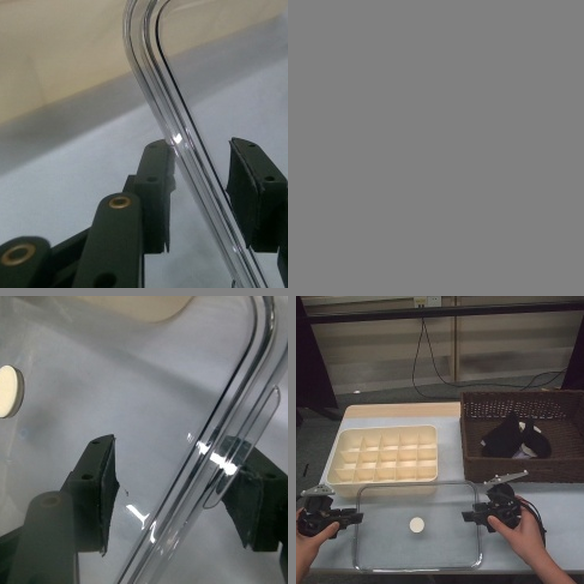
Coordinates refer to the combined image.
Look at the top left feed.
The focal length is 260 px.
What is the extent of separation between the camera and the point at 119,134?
153 millimetres

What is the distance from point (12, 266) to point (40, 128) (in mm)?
103

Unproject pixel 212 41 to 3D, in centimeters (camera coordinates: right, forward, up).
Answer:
(5.3, 19.3, 7.8)

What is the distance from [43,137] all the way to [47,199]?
0.034 meters

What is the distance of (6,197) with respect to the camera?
132 mm

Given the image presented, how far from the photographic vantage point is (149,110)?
0.162m

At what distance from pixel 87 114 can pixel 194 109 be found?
6.7cm

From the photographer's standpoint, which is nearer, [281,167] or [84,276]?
[84,276]

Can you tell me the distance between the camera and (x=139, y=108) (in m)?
0.162

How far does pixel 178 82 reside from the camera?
0.570ft

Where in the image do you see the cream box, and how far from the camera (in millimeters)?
(11,59), 107 millimeters

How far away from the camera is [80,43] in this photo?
0.394 ft

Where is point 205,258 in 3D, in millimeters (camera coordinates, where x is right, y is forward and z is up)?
(32, 133, -60)

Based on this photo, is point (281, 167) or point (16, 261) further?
point (281, 167)

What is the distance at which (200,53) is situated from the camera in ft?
0.612

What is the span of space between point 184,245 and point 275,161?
0.084m

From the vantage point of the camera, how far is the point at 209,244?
131 mm

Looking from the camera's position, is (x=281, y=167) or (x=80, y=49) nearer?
(x=80, y=49)
